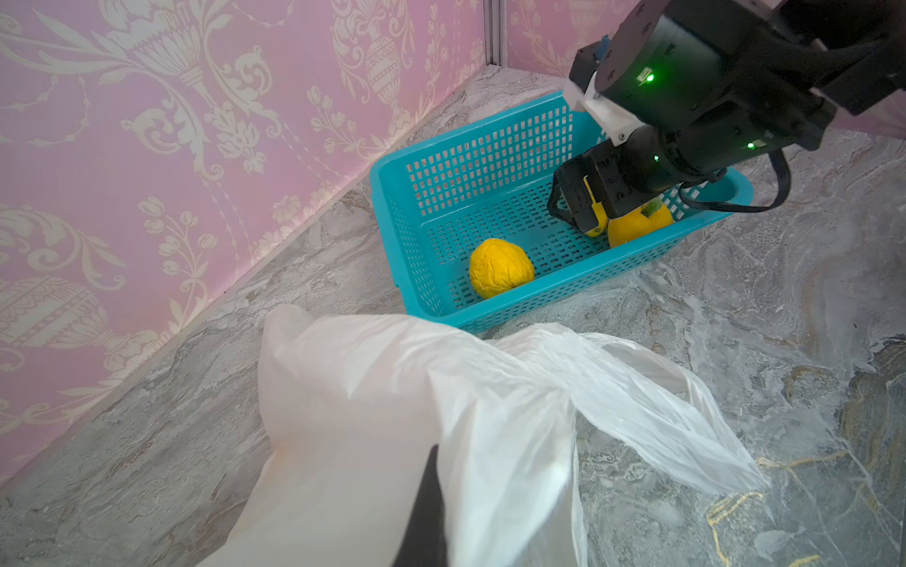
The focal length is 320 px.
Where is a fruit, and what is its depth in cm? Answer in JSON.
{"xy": [501, 268], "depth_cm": 35.9}
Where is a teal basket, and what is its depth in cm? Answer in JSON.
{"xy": [460, 190], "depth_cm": 48.1}
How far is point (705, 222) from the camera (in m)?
0.29
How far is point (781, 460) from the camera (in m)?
0.27
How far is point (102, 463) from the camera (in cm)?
37.1
